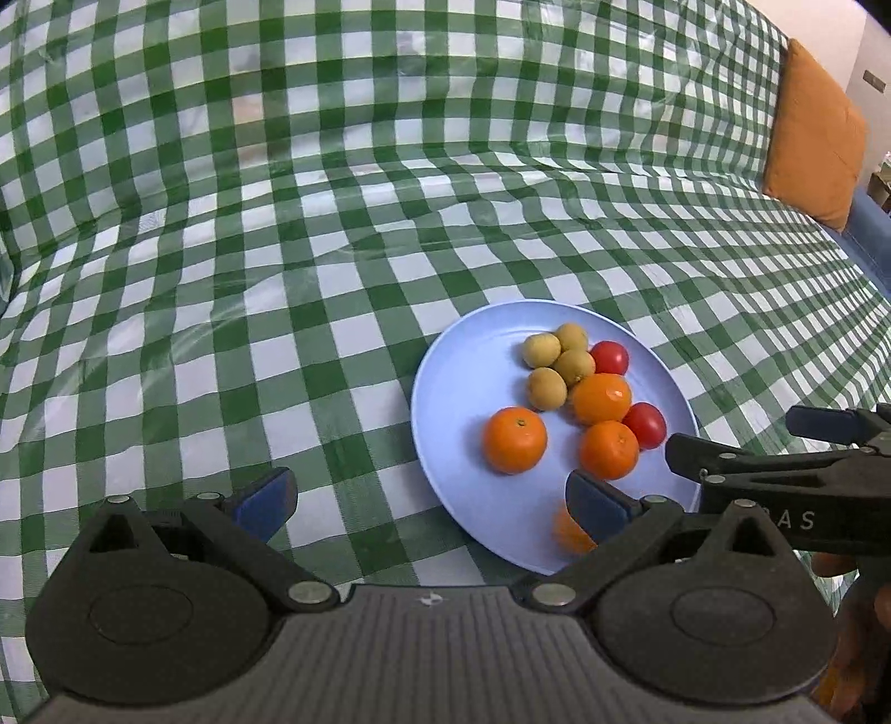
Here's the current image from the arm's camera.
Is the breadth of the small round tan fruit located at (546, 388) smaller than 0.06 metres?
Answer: Yes.
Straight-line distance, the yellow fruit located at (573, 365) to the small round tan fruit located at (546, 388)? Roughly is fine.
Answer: ~0.03 metres.
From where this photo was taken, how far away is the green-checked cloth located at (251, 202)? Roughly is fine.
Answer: ~0.37 metres.
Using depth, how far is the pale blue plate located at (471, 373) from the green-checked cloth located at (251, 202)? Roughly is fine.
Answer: ~0.29 metres.
